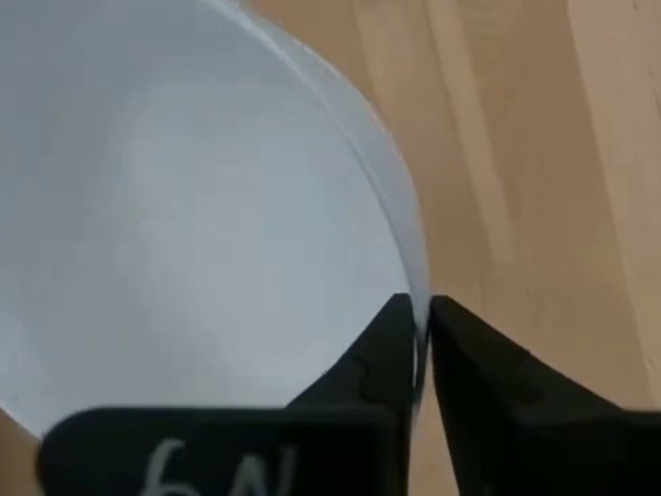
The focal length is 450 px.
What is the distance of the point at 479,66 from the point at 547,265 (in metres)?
0.100

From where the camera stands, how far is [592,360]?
209 mm

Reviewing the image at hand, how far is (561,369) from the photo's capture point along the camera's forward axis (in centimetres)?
21.1

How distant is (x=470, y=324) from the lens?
8.5 centimetres

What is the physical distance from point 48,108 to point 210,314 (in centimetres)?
8.1

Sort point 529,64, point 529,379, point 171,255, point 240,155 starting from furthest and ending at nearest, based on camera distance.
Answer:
point 529,64, point 171,255, point 240,155, point 529,379

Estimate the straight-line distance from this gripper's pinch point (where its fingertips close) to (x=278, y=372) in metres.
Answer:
0.063

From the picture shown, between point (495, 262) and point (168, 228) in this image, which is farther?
point (495, 262)

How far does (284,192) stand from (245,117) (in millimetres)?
24

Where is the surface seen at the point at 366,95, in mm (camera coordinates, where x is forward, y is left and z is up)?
(208, -18, 71)

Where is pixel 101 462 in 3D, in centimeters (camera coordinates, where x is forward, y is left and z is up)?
(3.6, 1.8, -1.7)

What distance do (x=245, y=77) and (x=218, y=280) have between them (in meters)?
0.067

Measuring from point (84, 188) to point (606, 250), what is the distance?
22.3 centimetres

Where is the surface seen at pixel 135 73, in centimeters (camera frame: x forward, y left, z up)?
(13.7, 5.7, 5.2)

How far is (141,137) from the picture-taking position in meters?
0.148

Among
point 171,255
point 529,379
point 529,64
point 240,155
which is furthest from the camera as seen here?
point 529,64

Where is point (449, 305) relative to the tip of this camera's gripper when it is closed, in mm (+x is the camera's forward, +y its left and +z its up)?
(-10, -6, 6)

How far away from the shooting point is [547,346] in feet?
0.692

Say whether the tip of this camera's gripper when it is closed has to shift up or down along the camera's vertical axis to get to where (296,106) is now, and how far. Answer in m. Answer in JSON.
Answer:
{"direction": "up", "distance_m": 0.058}

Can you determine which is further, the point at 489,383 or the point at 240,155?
the point at 240,155

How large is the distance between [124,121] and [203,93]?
31 millimetres

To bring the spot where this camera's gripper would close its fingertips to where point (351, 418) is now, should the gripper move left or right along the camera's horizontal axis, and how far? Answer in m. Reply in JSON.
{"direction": "left", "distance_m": 0.019}

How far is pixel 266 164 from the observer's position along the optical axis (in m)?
0.138

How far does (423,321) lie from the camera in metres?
0.099

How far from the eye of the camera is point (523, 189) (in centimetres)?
20.6

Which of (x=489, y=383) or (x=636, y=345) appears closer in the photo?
(x=489, y=383)

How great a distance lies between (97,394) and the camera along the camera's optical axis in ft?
0.510
